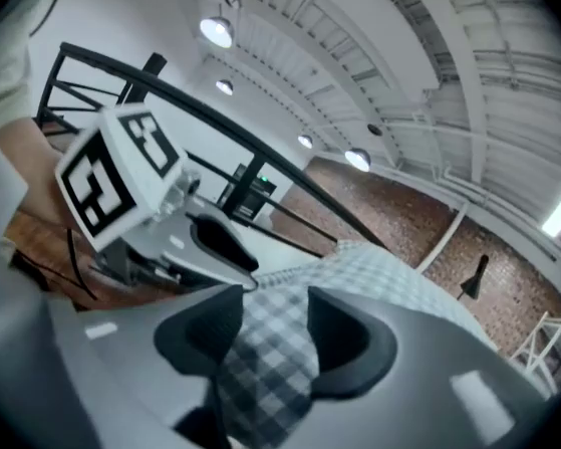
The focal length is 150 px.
1. Camera-to-surface at x=211, y=281 range (centimetres)? Just the number.
11.6
2. Looking at this photo, what's the depth of the surface at x=152, y=207 (centimetres)? Just the number.
6.7
3. Estimate, in the real 3D scene, the distance from the surface at x=400, y=217 to the surface at x=343, y=217. Measure in centimetres. Just the number.
257.2
4. distance from camera to the surface at x=157, y=251 (centimetres)? Just the number.
8.8
5. Given the surface at x=343, y=217 and the surface at x=363, y=105, return the one closer to the camera.
surface at x=343, y=217
6. Figure out whether the surface at x=400, y=217 or the surface at x=307, y=236 is nearer the camera.
surface at x=400, y=217
